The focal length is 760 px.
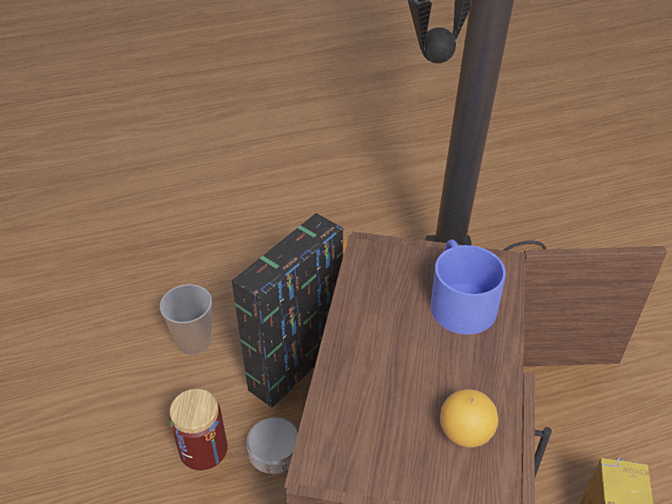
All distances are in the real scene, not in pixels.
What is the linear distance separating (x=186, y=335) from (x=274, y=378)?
0.181 metres

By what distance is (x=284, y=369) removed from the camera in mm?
1228

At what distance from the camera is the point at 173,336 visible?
4.299 feet

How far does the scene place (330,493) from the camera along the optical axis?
0.853m

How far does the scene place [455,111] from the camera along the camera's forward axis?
1.090m

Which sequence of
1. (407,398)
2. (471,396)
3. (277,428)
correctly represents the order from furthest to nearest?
(277,428) → (407,398) → (471,396)

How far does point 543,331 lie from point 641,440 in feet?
0.747

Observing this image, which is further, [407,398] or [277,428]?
[277,428]

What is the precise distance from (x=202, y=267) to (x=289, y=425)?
0.426m

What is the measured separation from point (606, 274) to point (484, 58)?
393 millimetres

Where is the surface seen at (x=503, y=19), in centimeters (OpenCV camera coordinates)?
(21.1, -29.2, 95.3)

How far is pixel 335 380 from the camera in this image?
0.963m

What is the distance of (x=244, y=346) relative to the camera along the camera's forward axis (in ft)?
3.910

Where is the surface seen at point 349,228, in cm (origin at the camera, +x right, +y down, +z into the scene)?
(2.9, -5.0, 156.9)

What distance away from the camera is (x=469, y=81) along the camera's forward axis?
103.2 centimetres

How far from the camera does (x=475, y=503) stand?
0.844 m

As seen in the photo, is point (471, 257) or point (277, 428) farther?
point (277, 428)

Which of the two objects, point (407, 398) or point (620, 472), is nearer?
point (407, 398)

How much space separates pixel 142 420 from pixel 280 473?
25.1 cm

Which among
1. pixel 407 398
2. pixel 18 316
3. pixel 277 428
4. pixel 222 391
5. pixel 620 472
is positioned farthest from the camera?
pixel 18 316

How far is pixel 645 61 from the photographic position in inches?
79.72

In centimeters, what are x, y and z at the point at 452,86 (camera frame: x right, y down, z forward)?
(29.8, -42.3, 194.3)

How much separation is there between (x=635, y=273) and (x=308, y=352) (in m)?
0.533
